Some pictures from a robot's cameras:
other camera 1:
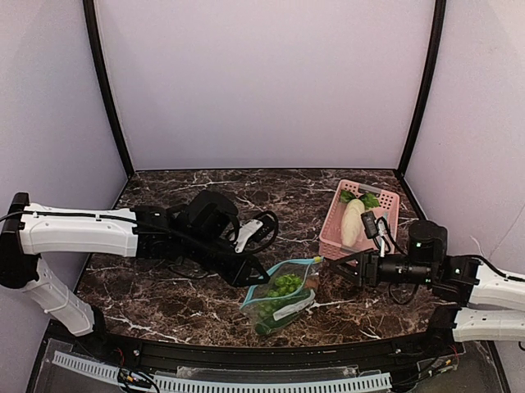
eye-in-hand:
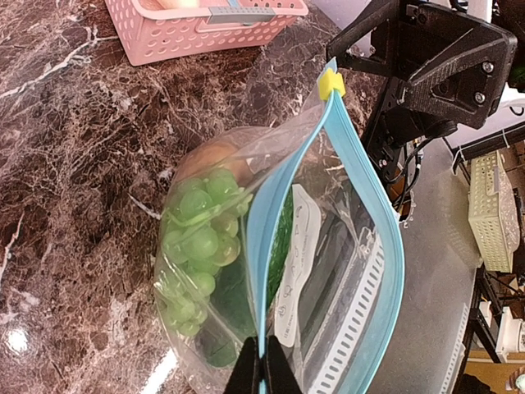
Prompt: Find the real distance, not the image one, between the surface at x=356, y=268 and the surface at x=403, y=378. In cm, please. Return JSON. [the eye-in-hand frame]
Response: {"value_cm": 22.2}

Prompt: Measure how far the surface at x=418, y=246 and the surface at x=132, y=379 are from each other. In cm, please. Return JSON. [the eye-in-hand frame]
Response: {"value_cm": 44.3}

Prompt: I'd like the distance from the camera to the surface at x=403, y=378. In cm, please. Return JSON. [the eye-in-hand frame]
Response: {"value_cm": 33.4}

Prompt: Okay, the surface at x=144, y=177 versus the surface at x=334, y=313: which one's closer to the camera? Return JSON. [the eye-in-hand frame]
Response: {"value": "surface at x=144, y=177"}

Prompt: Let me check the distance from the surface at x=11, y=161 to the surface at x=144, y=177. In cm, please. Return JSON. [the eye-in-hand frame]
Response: {"value_cm": 12.6}

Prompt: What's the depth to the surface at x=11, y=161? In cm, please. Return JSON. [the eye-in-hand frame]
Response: {"value_cm": 17.6}

